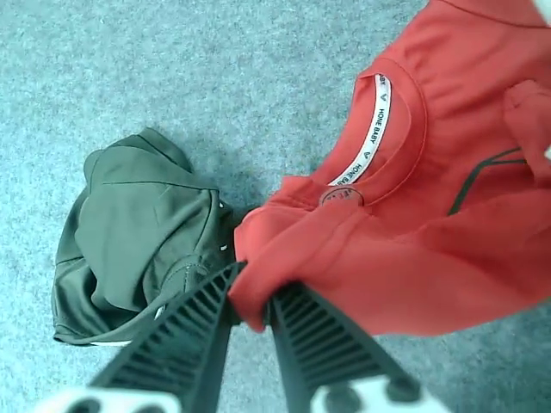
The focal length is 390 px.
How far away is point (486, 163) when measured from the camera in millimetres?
229

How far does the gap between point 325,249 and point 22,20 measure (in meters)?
0.463

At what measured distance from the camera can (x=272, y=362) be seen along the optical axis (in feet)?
0.925

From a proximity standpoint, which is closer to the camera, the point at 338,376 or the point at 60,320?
the point at 338,376

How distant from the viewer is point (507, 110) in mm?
227

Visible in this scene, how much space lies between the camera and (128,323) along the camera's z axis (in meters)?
0.240

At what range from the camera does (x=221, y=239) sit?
264mm

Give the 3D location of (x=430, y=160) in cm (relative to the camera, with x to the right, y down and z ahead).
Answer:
(9.6, -2.9, 24.0)

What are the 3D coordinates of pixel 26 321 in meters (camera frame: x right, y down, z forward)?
(-0.228, 0.105, 0.357)

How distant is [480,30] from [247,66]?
0.171 metres

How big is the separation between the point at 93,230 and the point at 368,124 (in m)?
0.193

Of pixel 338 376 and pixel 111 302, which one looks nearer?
pixel 338 376

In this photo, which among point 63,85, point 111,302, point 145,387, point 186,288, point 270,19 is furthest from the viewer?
point 63,85

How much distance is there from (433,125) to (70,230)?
289 mm

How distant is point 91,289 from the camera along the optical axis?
11.89 inches

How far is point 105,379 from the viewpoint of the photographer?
7.9 cm

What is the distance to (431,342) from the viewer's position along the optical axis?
0.826 feet

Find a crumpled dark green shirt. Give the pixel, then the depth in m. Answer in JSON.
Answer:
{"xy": [130, 233], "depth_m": 0.243}
